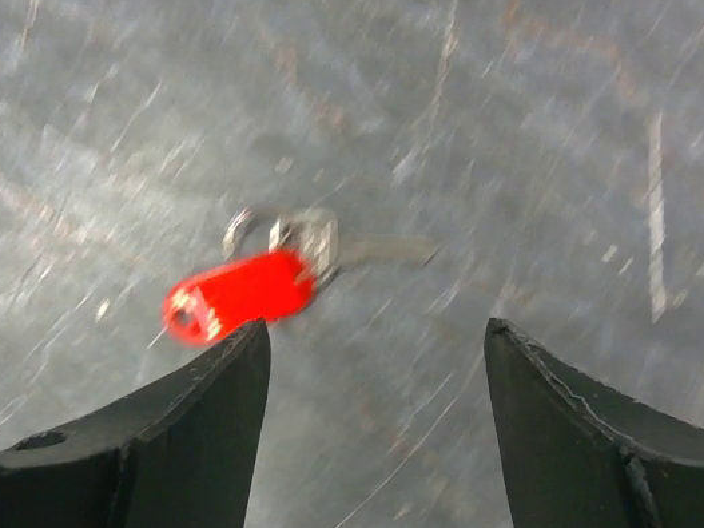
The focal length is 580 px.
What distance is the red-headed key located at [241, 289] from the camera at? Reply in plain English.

In this image, the depth of the red-headed key located at [241, 289] is roughly 18.6 centimeters.

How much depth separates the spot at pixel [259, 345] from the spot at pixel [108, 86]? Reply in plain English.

Relative to the spot at pixel [259, 345], the spot at pixel [108, 86] is further back by 5.3 centimeters.

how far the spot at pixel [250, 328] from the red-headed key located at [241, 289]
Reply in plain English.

As the crow flies, the spot at pixel [250, 328] to the red-headed key located at [241, 289] is 4.9 centimeters.

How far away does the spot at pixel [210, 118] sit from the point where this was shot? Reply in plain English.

The depth of the spot at pixel [210, 118] is 19.1 centimeters.

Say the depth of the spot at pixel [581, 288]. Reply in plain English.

The camera sees the spot at pixel [581, 288] at a depth of 19.4 centimeters.

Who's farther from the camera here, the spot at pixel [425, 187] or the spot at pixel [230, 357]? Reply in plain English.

Out of the spot at pixel [425, 187] and the spot at pixel [230, 357], the one further from the camera is the spot at pixel [425, 187].

